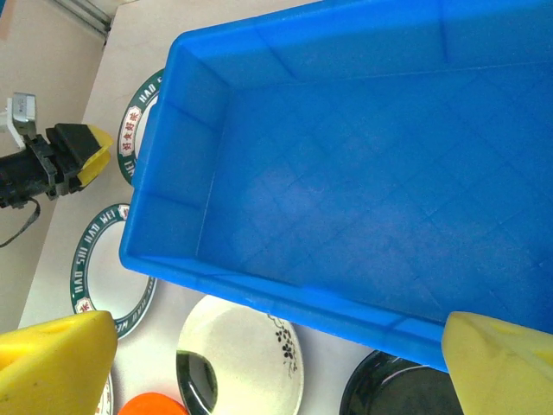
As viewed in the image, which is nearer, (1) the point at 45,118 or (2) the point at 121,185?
(2) the point at 121,185

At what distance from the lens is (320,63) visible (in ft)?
1.06

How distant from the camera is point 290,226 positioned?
0.34 metres

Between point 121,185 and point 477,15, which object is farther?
point 121,185

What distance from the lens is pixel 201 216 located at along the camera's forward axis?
39.6 cm

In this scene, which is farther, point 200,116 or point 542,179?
point 200,116

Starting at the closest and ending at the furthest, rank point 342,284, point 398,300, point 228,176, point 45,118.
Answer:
point 398,300 → point 342,284 → point 228,176 → point 45,118

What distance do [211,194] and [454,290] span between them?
268mm

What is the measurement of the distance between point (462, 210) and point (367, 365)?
14.5 cm

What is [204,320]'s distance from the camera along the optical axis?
0.37 metres

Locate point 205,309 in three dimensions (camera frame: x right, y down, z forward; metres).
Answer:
(-0.076, 0.112, 0.373)

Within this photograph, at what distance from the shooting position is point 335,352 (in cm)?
29.9

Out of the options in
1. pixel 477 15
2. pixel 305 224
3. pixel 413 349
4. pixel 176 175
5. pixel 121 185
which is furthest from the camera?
pixel 121 185

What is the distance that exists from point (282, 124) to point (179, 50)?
0.426 ft

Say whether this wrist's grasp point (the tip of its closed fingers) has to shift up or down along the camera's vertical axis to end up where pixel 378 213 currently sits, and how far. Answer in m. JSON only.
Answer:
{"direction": "up", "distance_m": 0.029}

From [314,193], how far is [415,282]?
0.12 metres

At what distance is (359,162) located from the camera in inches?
12.58

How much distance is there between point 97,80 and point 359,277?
1.873ft

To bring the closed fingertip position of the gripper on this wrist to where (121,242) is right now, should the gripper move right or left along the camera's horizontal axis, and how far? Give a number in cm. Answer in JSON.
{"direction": "left", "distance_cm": 14.8}

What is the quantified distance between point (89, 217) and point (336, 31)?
45.2 cm

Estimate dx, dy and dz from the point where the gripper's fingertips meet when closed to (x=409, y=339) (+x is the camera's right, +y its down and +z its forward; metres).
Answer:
(0.075, 0.041, 0.097)

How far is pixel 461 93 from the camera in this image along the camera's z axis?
0.935ft

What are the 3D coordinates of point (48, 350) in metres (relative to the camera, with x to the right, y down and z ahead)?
(-0.046, 0.029, 0.069)

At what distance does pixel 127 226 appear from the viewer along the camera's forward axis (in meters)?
0.33

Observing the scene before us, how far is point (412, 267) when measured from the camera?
27.8cm

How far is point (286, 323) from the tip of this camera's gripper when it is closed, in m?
0.24

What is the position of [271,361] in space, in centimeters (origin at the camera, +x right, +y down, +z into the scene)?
(-0.3, 15.0, 32.8)
